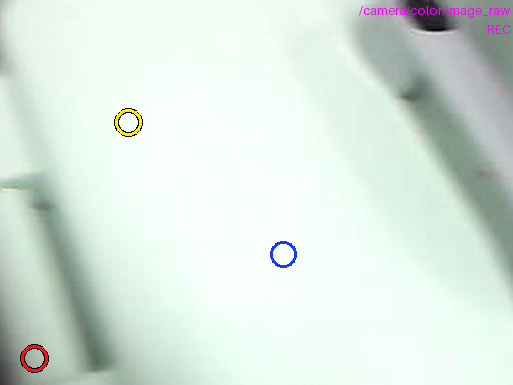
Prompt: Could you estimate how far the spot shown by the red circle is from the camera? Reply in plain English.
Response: The z-distance from the camera to the spot shown by the red circle is 28.1 cm.

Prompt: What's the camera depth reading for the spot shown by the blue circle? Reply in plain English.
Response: The scene depth at the spot shown by the blue circle is 29.7 cm.

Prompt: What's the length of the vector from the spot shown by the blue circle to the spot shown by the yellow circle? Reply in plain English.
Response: The actual distance between the spot shown by the blue circle and the spot shown by the yellow circle is close to 7.6 cm.

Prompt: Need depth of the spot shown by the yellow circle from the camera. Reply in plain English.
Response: The estimated depth of the spot shown by the yellow circle from the camera is 32.4 cm.

